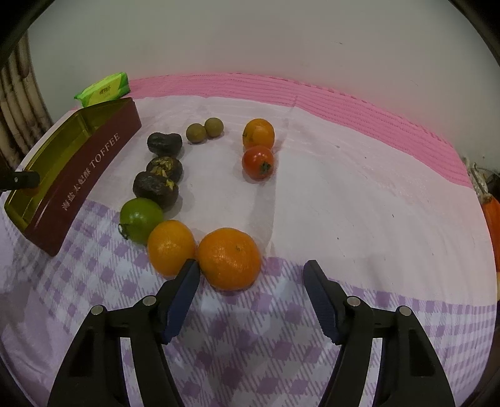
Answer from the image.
If someone behind the camera can't find the green fruit at column 141, row 219, should I say check to the right or left of the large orange at column 230, row 258?
(A) left
(B) right
-> A
In a Cartesian frame with y pointing up over the image, would subtracting the y of the red tomato at column 258, row 163 from the y of the large orange at column 230, row 258 give a negative or positive number?
(A) positive
(B) negative
-> B
If the large orange at column 230, row 258 got shoved toward the green fruit at column 141, row 219, would it move to the right from the camera's view?
(A) no
(B) yes
-> A
